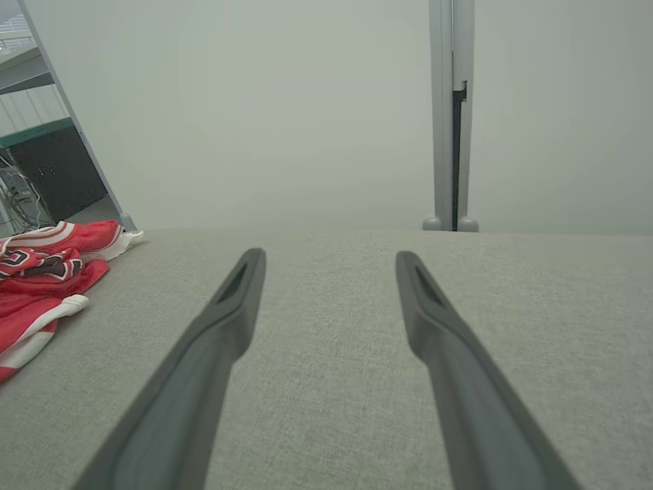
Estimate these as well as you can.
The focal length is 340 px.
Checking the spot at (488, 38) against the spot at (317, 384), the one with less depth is the spot at (317, 384).
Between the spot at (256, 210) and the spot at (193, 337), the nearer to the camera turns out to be the spot at (193, 337).
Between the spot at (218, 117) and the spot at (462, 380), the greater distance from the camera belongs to the spot at (218, 117).
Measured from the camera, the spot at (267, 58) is six hundred forty-nine millimetres away.
